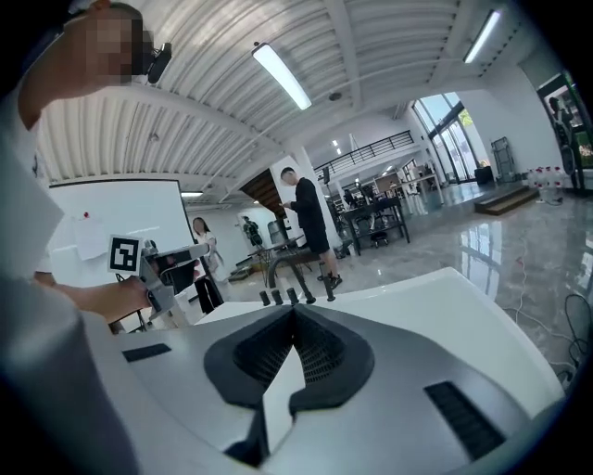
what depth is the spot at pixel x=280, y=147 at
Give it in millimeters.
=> About 3023 millimeters.
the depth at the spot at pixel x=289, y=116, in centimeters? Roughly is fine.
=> About 219 centimeters.
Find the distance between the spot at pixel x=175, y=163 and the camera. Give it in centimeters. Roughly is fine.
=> About 210 centimeters.
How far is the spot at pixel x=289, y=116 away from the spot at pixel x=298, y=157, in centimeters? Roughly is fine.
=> About 94 centimeters.
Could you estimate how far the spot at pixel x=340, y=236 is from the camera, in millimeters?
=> About 3142 millimeters.
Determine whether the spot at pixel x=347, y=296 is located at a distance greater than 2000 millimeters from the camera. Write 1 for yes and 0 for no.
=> 0
